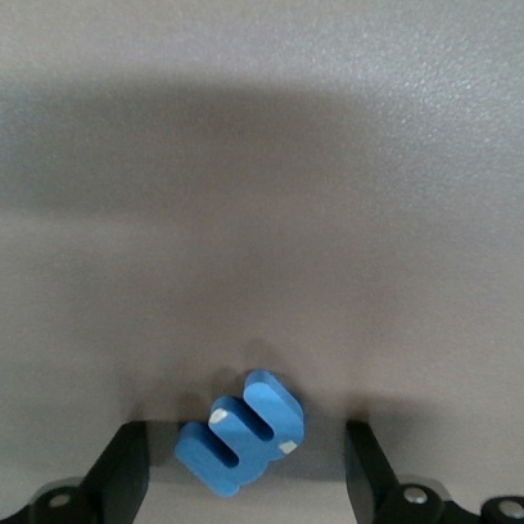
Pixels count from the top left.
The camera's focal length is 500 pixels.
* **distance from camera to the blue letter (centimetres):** 14
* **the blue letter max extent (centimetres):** 4
